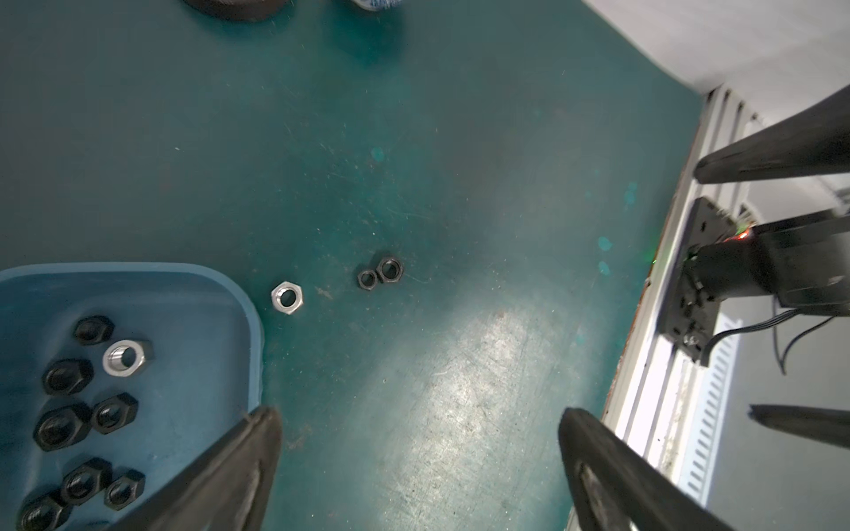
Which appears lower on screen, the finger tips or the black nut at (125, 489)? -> the black nut at (125, 489)
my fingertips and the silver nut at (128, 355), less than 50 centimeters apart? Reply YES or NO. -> YES
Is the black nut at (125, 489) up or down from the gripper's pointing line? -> down
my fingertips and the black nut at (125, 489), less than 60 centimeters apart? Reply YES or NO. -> YES
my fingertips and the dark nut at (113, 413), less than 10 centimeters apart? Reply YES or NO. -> NO
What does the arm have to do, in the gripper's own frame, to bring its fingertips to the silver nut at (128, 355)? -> left: 21.2 centimeters, down: 6.9 centimeters, forward: 10.0 centimeters
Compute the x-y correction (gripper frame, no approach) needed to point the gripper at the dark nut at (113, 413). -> left: 21.4 centimeters, down: 9.7 centimeters
